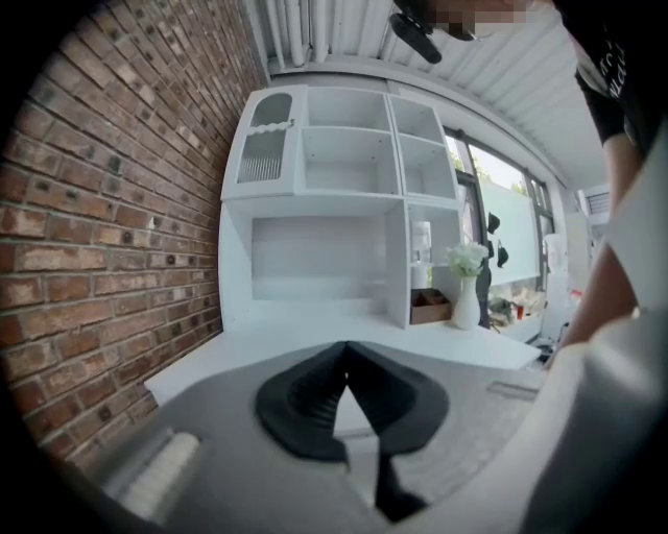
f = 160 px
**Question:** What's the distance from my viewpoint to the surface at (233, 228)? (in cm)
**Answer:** 56.0 cm

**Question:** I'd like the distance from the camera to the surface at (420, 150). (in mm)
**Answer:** 617 mm

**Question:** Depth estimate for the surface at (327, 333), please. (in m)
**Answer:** 0.549 m

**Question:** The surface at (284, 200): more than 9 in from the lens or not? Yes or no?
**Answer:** yes

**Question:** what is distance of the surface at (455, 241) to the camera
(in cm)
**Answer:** 58.3 cm

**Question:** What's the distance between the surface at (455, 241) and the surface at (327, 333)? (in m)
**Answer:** 0.650 m

